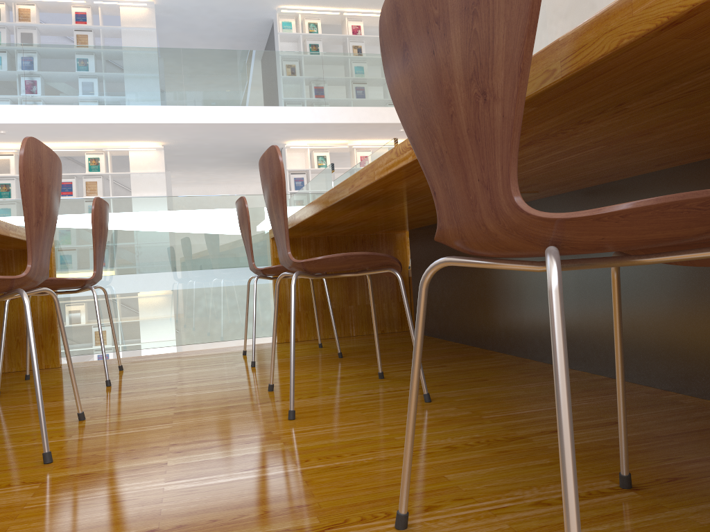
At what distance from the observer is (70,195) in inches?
330

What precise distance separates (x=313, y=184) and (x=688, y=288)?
184 inches

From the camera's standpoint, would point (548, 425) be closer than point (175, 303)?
Yes

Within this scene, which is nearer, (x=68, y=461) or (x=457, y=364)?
(x=68, y=461)

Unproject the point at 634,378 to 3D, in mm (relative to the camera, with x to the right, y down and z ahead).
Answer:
(759, 307, 1673)

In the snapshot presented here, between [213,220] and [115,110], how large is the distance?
5029 millimetres

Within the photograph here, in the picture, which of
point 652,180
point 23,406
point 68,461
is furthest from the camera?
point 23,406

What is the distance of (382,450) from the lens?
121cm

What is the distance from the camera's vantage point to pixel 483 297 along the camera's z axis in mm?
2507

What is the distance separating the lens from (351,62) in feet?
27.4

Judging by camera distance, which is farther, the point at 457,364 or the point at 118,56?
the point at 118,56

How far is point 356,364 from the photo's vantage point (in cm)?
234

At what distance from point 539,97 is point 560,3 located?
9.54m

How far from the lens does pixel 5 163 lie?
8.21 meters

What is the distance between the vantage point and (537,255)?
67cm

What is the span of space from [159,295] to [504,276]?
68.8 inches

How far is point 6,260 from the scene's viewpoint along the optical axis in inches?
110

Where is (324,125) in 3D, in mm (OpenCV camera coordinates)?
(-405, -1887, 8262)

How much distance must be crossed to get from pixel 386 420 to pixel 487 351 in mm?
1112

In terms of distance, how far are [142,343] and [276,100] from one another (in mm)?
5613

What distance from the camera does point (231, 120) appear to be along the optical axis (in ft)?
25.6

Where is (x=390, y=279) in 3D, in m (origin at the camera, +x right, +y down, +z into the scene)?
(0.19, 0.08, 3.42)

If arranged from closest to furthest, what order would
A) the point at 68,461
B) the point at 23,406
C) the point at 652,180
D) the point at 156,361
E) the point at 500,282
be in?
the point at 68,461 < the point at 652,180 < the point at 23,406 < the point at 500,282 < the point at 156,361
